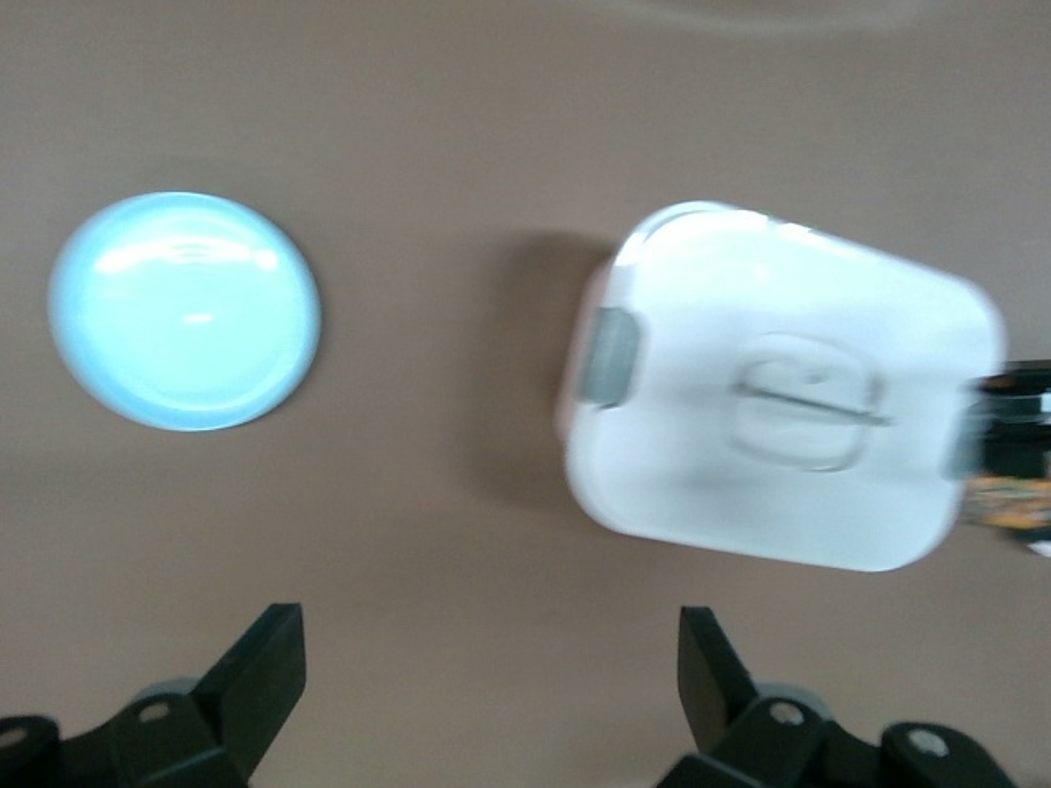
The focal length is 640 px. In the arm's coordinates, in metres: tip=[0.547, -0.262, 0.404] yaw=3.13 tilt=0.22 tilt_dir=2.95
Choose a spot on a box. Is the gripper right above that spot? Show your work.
Box: at (774, 411)
Going straight down, the gripper lands at: (418, 415)
Gap right in the image ≈ 0.255 m
Gap up in the image ≈ 0.011 m
Image right, in the arm's axes = (cos(yaw), sin(yaw)) = (cos(3.13), sin(3.13)) = (-1.000, 0.012)
Image up, in the arm's axes = (-sin(yaw), cos(yaw)) = (-0.012, -1.000)
Move = gap right · image right + gap up · image up = 0.255 · (-1.000, 0.012) + 0.011 · (-0.012, -1.000) = (-0.255, -0.008) m
Target = tip + move = (0.547, -0.262) + (-0.255, -0.008) = (0.292, -0.270) m
Length of the move = √((-0.255)² + (-0.008)²) = 0.255 m
Lined up (within 0.02 m)? 0.255 ≥ 0.02, so no
